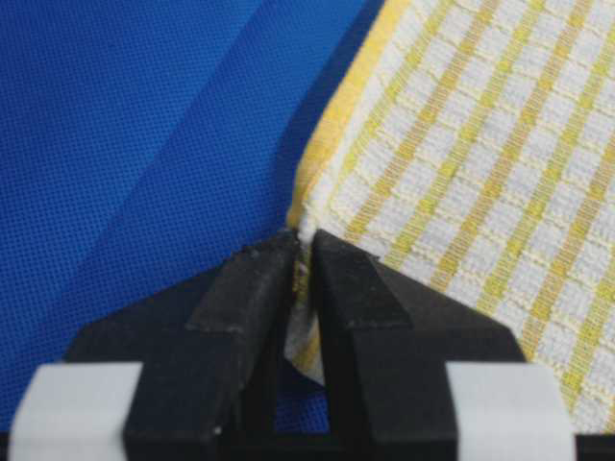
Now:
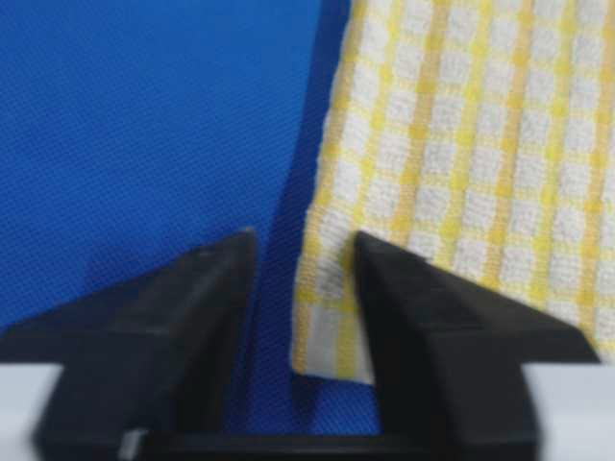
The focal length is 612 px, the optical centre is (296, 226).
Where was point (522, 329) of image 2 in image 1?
on the gripper
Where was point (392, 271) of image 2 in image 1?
on the gripper
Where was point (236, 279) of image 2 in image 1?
on the gripper
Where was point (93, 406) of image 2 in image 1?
on the gripper
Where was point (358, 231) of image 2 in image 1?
moved
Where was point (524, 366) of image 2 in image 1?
on the gripper
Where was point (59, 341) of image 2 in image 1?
on the gripper
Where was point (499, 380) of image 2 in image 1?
on the gripper
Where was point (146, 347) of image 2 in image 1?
on the gripper
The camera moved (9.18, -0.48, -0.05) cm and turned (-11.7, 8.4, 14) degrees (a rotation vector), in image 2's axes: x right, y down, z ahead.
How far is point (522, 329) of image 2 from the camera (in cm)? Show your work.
Match in image 1: it moves with the camera, so can't triangulate
Estimated depth ≈ 9.1 cm
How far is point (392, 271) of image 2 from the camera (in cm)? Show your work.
Match in image 1: it moves with the camera, so can't triangulate
Estimated depth ≈ 12.3 cm
